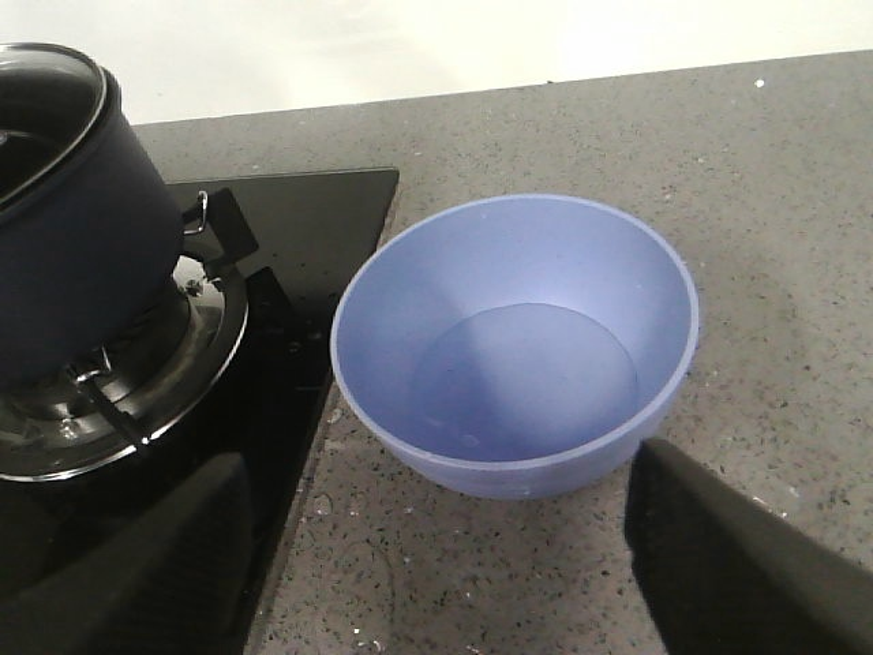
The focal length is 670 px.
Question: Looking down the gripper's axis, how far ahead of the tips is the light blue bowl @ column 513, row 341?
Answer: The light blue bowl @ column 513, row 341: 208 millimeters.

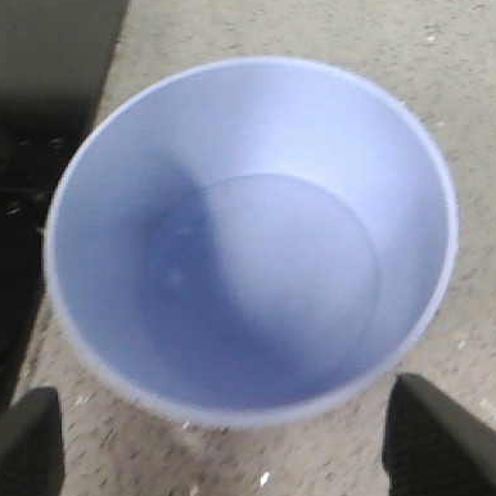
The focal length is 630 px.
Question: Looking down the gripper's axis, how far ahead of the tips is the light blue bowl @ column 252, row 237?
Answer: The light blue bowl @ column 252, row 237: 176 millimeters.

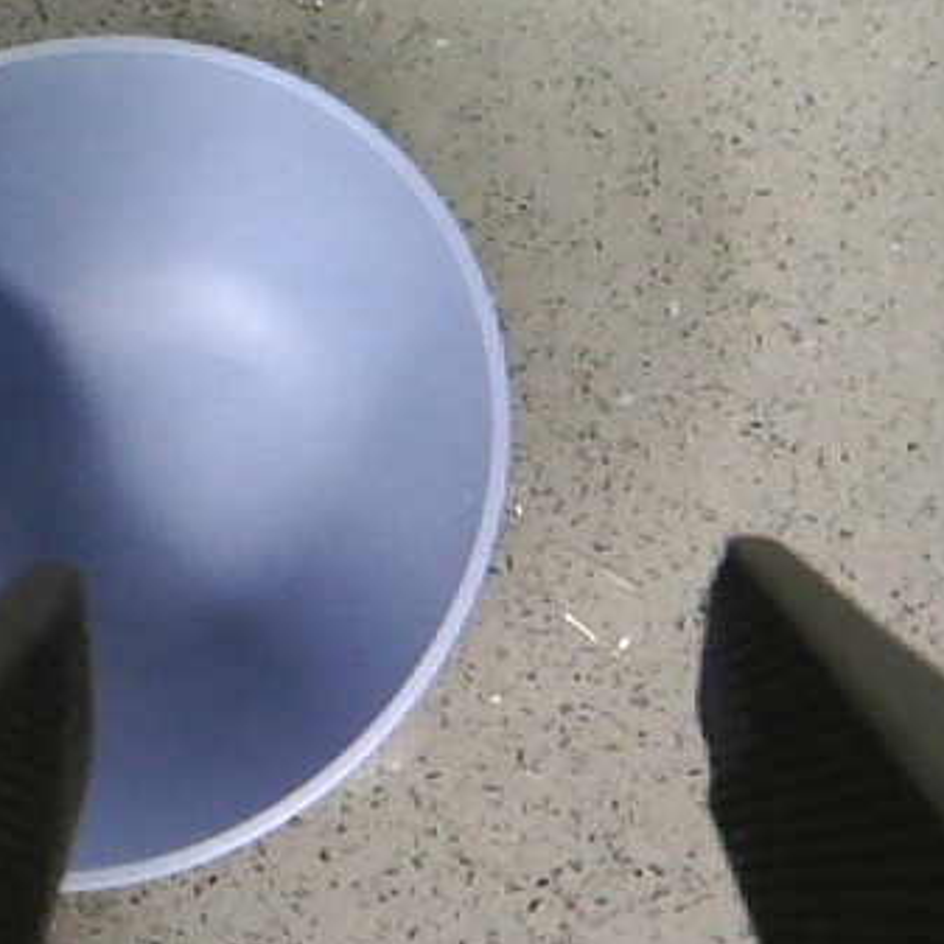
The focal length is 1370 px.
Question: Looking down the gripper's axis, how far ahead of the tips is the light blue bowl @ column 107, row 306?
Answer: The light blue bowl @ column 107, row 306: 188 millimeters.

